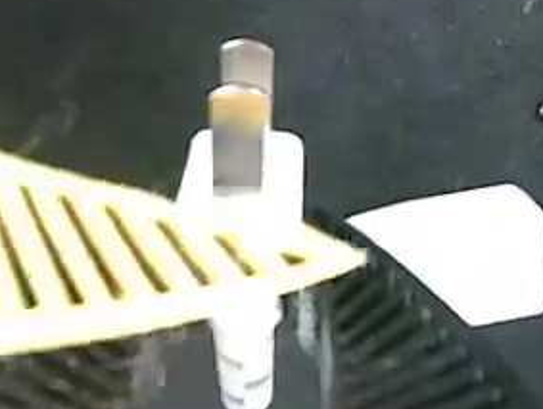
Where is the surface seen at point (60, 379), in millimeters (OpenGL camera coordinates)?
(-23, -19, -99)

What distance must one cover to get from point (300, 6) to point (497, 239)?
0.246 ft

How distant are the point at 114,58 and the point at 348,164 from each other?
0.211 feet

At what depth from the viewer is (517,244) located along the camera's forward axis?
21.6 cm

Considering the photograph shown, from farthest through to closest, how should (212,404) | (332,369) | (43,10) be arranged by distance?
(212,404)
(43,10)
(332,369)

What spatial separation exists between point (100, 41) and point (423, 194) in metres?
0.091

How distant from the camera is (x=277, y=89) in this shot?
21.4 centimetres

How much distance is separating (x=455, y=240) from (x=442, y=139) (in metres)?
0.026

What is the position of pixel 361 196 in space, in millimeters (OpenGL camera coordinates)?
(23, 2, -226)

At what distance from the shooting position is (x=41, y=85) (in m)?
0.209

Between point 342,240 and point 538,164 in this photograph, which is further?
point 538,164

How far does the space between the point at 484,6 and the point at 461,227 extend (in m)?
0.055

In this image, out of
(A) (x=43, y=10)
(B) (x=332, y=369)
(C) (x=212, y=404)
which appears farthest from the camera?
(C) (x=212, y=404)

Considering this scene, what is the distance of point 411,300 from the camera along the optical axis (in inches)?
4.31

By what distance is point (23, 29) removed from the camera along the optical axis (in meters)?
0.204

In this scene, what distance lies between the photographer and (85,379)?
10.0cm

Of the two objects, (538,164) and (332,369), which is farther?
(538,164)

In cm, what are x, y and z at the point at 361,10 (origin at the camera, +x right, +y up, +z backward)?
(2.2, 4.7, -20.9)

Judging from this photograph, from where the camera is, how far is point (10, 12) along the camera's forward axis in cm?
20.2

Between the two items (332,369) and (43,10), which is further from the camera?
(43,10)

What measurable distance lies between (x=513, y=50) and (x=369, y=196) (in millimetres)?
52

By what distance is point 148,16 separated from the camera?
205 mm

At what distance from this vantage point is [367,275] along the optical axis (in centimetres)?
11.5
